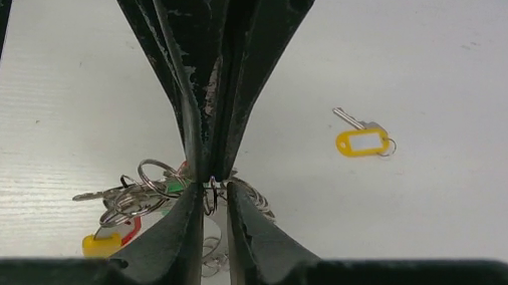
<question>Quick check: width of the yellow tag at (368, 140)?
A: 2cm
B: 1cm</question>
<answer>A</answer>
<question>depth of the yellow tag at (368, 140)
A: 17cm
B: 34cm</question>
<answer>B</answer>
